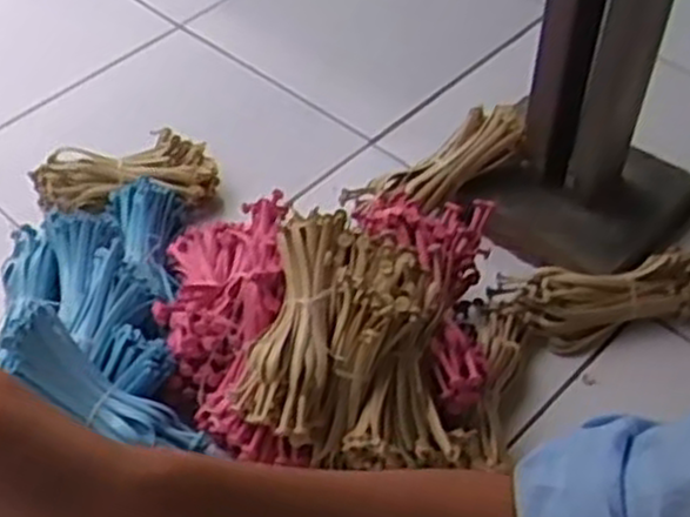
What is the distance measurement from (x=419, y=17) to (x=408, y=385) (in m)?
0.793

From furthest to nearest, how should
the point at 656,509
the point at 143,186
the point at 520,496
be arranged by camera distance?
the point at 143,186, the point at 520,496, the point at 656,509

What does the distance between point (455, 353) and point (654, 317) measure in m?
0.234

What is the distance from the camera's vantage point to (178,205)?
103.9cm

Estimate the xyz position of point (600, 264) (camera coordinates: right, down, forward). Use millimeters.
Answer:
(271, 7, 968)

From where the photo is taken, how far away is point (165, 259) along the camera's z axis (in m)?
1.000

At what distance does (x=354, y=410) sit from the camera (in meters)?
0.780

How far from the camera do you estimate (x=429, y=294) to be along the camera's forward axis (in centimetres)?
81.7

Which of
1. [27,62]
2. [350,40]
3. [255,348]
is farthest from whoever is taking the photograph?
[27,62]

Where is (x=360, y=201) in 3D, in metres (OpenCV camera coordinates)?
(0.017, -0.064, 1.020)

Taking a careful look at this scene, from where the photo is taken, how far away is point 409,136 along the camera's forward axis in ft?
4.560

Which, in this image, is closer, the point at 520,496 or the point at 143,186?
the point at 520,496

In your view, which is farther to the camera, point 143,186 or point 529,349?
point 143,186

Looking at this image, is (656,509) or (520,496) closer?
(656,509)

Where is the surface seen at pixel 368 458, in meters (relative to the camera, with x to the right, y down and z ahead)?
(0.020, 0.171, 0.776)

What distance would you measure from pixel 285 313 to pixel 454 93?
66.4cm

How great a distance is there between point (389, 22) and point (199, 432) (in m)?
0.798

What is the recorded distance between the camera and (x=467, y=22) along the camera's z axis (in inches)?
56.25

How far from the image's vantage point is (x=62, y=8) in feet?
5.113

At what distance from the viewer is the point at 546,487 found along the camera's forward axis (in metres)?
0.358

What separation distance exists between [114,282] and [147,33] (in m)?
0.832

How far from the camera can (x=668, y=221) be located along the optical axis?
100.8 cm

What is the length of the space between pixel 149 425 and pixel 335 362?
0.179m
